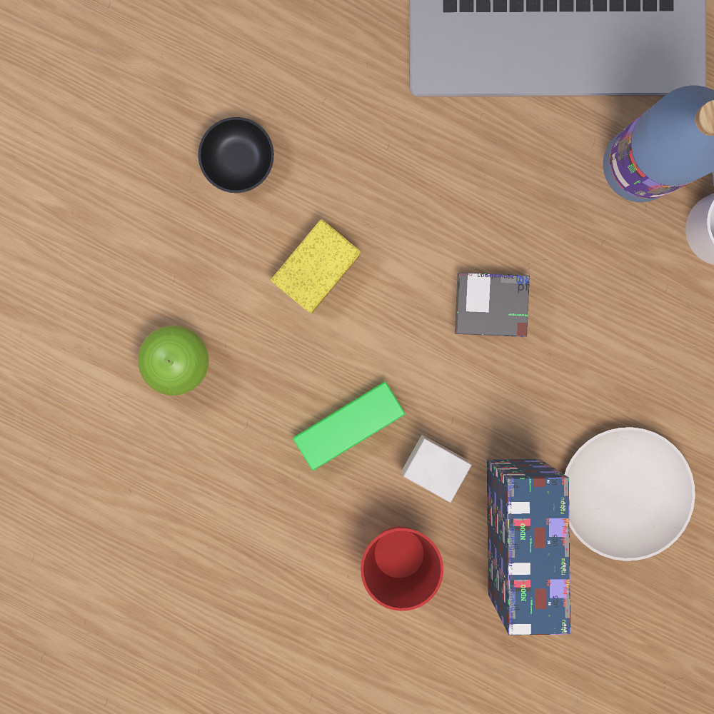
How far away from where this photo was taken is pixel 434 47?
146.1 centimetres

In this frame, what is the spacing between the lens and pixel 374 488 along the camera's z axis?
1478 mm

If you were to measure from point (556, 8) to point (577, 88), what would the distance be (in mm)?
93

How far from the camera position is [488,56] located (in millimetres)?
1461

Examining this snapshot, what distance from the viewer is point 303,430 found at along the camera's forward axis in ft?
4.848

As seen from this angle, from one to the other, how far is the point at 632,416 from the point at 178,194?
0.583 metres

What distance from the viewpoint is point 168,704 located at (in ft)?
4.861

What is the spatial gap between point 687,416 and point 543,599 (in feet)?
1.085

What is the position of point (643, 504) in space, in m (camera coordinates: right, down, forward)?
(0.330, 0.170, 1.474)

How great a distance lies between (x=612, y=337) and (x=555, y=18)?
37.0 centimetres

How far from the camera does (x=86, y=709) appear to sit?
4.862 feet

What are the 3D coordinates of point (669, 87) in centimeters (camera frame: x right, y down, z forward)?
(35.7, -30.8, 146.0)

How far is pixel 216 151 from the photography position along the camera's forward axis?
1.469 meters

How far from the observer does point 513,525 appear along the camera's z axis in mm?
1273
